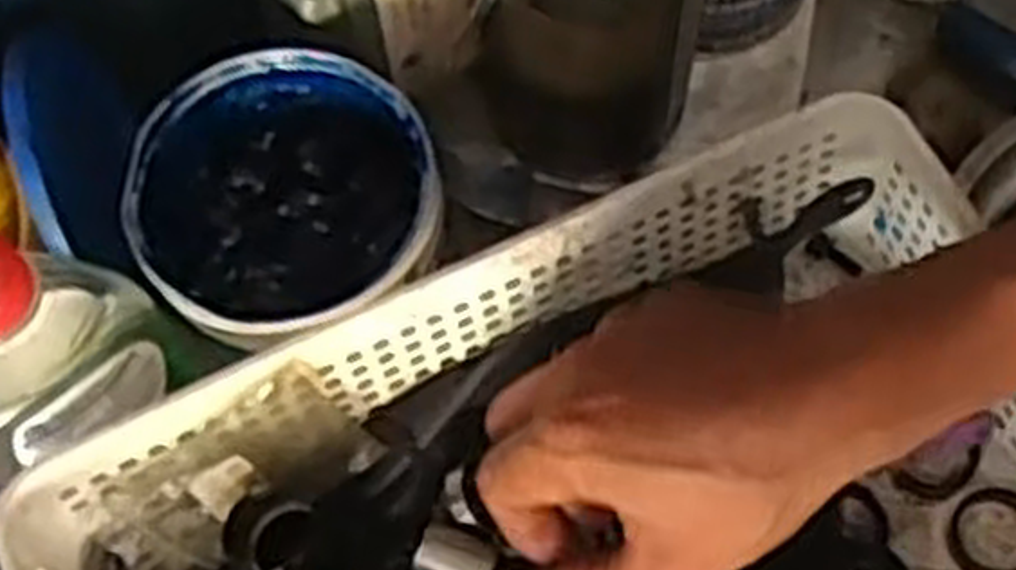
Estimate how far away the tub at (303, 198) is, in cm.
51.1
